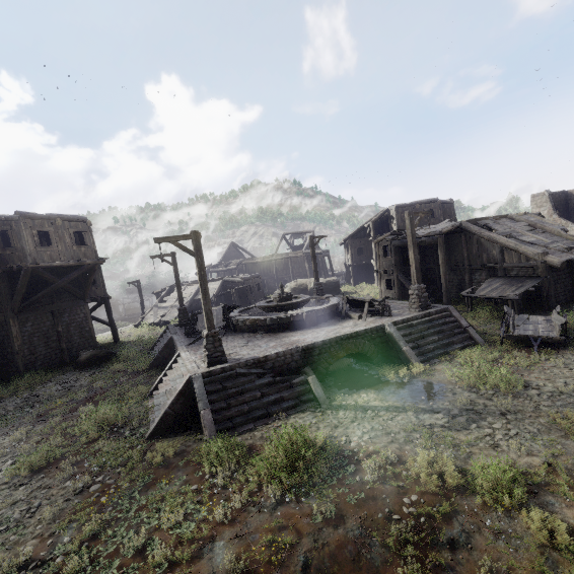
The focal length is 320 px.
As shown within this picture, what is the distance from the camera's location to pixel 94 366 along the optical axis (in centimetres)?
1977

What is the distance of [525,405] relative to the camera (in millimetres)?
9000

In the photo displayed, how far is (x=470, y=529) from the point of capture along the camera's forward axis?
5.80 metres

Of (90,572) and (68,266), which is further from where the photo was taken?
(68,266)

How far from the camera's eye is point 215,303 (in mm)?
32638

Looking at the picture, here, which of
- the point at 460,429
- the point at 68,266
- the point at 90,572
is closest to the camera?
the point at 90,572

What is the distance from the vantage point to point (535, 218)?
2443 cm

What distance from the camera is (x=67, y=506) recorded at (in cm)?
760

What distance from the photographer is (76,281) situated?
23.5 metres

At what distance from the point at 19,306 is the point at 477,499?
77.4 feet

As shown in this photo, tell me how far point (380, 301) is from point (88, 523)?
46.2ft

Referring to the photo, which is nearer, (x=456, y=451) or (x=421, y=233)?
(x=456, y=451)

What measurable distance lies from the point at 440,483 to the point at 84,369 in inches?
783

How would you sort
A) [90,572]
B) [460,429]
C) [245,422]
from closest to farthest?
[90,572]
[460,429]
[245,422]

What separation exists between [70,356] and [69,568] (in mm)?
19737

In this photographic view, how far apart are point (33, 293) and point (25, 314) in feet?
4.88

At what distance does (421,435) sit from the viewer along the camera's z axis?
327 inches

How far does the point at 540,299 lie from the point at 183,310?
70.2 ft

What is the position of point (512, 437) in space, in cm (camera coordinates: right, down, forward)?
(536, 358, 772)

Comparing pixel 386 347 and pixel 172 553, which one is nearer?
pixel 172 553

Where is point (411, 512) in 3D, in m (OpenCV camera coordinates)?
(2.34, 4.26, 6.16)

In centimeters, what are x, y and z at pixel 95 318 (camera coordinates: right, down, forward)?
(-1563, 263, 2669)

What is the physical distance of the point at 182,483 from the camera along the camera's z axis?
7829 mm
